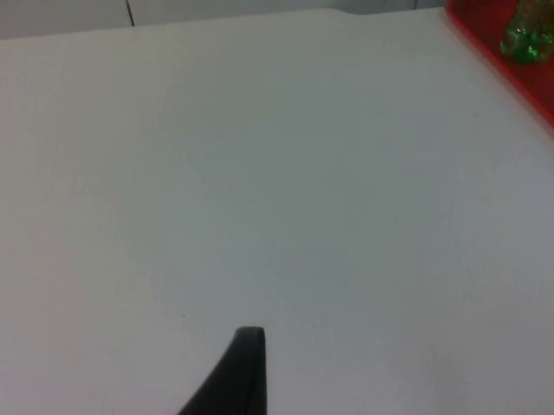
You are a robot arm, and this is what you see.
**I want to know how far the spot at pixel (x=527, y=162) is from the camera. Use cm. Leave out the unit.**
54.8

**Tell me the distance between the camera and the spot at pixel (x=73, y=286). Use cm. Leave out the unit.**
46.3

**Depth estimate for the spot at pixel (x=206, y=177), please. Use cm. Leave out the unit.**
54.4

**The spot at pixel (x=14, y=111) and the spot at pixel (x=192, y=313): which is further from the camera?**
spot at pixel (x=14, y=111)

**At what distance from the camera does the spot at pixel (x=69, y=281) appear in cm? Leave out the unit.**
46.7

